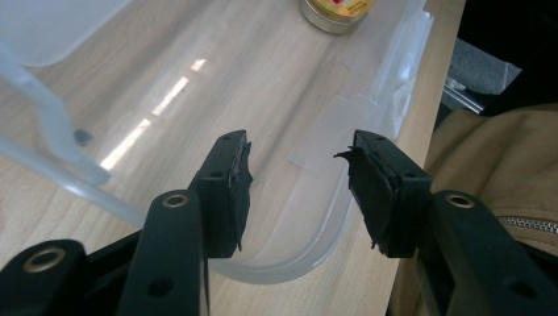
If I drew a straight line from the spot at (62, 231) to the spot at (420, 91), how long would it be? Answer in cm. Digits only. 33
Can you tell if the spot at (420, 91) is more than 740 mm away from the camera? No.
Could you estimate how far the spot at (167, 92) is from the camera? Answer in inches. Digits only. 9
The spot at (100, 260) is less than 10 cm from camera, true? Yes.
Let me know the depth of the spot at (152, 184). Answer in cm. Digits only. 20
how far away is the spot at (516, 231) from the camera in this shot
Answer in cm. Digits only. 20
